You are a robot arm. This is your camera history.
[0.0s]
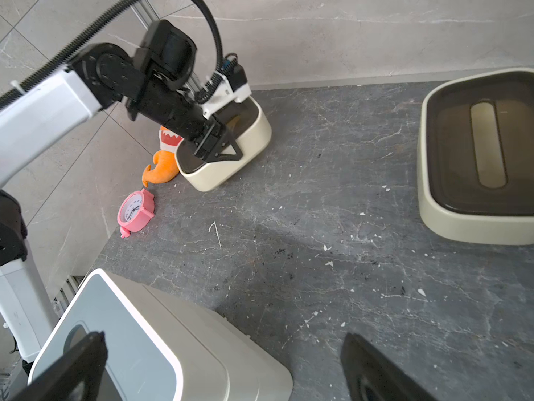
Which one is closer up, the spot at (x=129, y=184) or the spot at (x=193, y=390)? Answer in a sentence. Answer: The spot at (x=193, y=390) is nearer the lens.
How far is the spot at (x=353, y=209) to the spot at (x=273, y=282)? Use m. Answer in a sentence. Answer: My estimate is 0.171 m.
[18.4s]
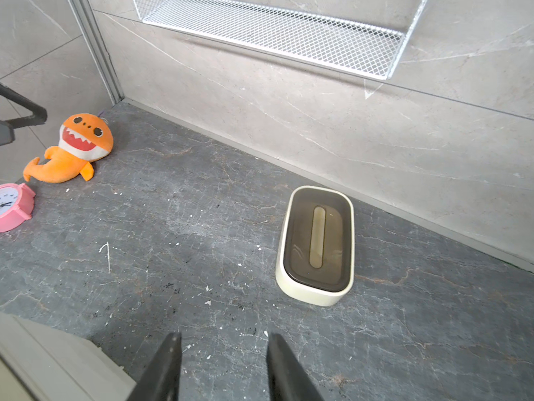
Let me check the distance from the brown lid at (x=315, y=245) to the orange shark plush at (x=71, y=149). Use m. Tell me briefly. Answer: Straight line: 0.587 m.
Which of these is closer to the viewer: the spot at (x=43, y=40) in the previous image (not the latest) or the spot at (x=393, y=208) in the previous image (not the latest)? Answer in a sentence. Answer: Pretty sure it's the spot at (x=393, y=208) in the previous image (not the latest).
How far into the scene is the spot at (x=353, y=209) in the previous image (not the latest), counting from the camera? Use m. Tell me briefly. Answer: Estimated at 0.423 m.
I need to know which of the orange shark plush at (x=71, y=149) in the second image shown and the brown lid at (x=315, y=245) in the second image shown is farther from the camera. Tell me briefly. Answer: Farther: the orange shark plush
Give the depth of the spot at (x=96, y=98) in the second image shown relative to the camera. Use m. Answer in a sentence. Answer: The depth is 0.726 m.
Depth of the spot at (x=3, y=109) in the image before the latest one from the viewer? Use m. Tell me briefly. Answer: Close to 0.233 m.
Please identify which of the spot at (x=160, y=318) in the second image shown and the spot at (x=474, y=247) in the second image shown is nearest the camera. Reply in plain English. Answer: Going with the spot at (x=160, y=318) in the second image shown.
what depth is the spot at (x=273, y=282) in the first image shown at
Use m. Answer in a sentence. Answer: It's roughly 0.414 m from the lens.
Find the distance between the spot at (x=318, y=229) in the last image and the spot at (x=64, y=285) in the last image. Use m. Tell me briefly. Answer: Roughly 0.498 m in a straight line.
